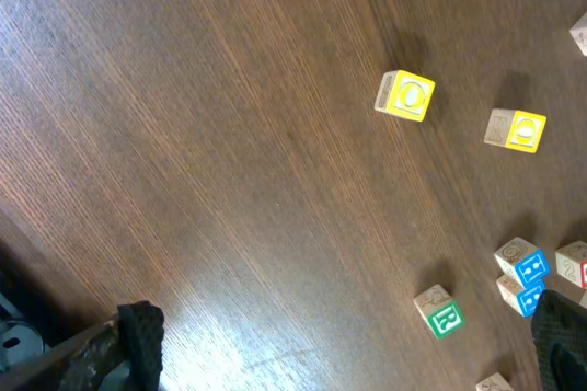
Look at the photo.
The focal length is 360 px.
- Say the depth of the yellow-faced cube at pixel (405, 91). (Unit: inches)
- Estimated at 10 in.
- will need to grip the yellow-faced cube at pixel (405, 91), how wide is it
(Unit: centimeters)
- About 4 cm.
